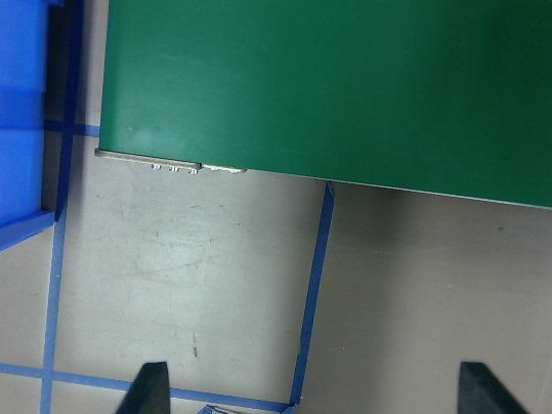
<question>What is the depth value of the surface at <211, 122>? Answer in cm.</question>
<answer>Around 35.1 cm.</answer>
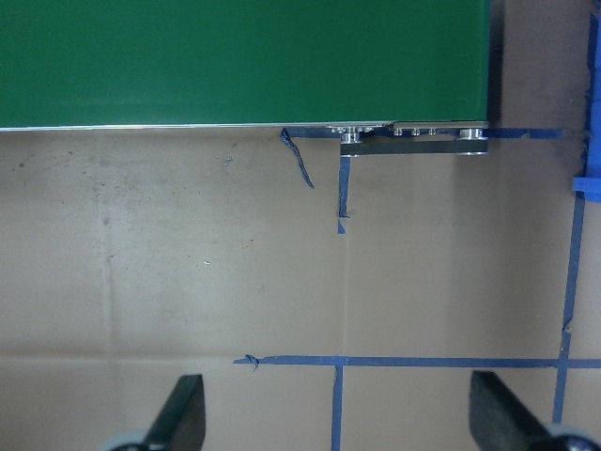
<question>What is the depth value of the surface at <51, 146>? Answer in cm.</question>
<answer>Around 44.1 cm.</answer>
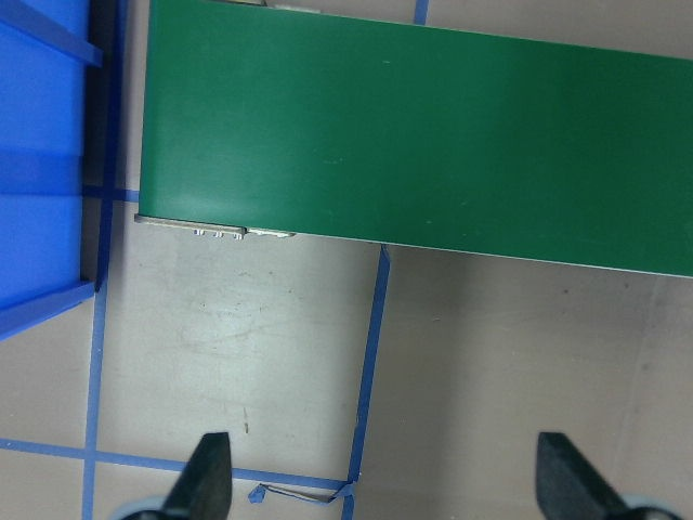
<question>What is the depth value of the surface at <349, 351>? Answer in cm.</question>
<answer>Around 44.2 cm.</answer>
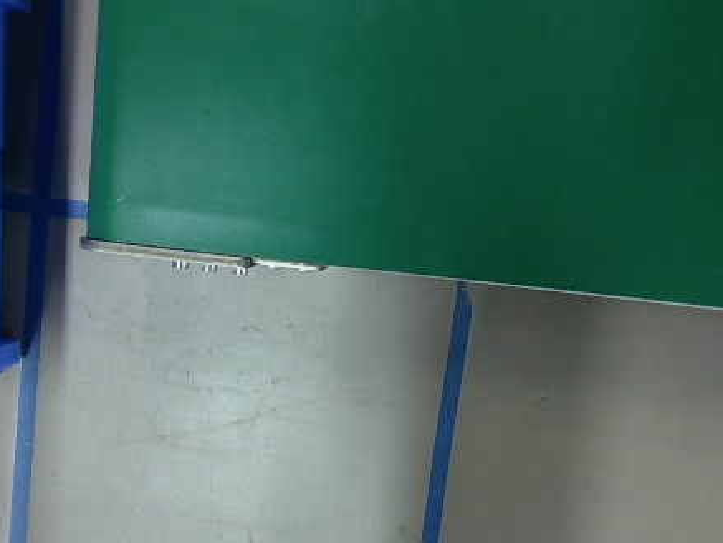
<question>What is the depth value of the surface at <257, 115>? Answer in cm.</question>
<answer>Around 35.7 cm.</answer>
